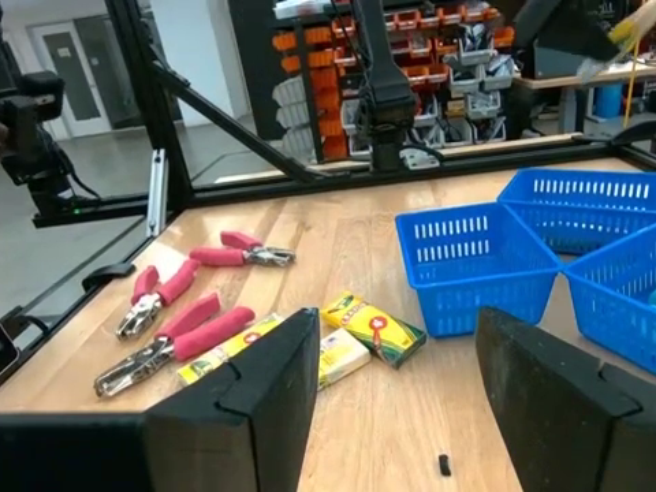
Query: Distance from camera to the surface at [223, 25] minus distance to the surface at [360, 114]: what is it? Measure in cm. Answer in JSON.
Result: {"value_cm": 363.2}
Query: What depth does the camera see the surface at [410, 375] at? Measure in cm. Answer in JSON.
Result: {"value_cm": 32.1}
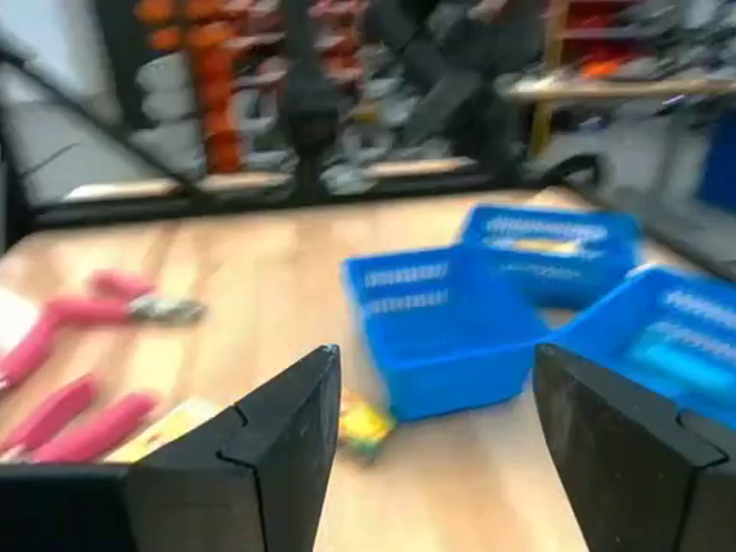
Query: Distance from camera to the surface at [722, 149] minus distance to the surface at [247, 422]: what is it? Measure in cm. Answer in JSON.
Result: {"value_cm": 307.9}
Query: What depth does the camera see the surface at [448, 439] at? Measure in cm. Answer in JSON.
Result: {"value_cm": 31.2}
